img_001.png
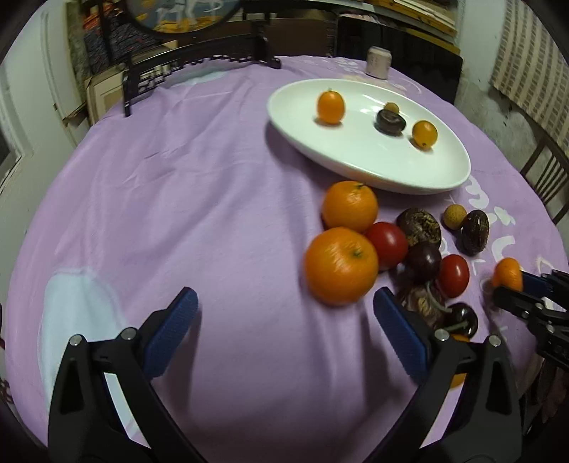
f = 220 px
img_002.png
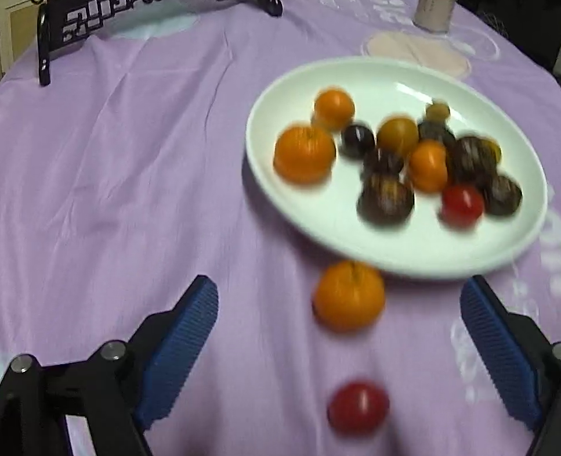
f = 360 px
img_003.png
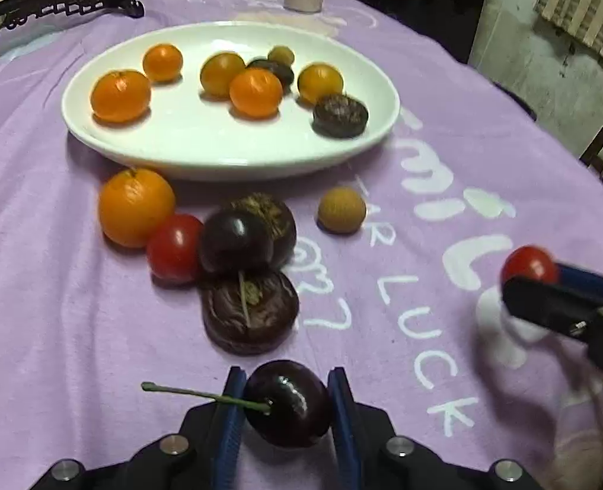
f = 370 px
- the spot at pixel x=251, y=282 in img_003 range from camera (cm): 14.7
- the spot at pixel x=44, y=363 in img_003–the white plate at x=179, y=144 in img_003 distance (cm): 15.8
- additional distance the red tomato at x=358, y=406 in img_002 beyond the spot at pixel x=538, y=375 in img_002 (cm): 9.4
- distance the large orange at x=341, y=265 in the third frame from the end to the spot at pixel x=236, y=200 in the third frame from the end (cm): 10.0
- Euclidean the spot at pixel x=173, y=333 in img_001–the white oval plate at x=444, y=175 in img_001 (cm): 28.0
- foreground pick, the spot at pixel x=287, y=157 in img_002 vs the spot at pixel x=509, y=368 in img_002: spot at pixel x=509, y=368 in img_002
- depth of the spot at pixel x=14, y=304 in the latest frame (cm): 13.7
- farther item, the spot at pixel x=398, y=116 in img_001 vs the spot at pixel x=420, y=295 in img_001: spot at pixel x=398, y=116 in img_001
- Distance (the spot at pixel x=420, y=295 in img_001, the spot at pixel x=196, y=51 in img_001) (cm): 59.2
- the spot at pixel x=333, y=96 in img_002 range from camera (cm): 28.6
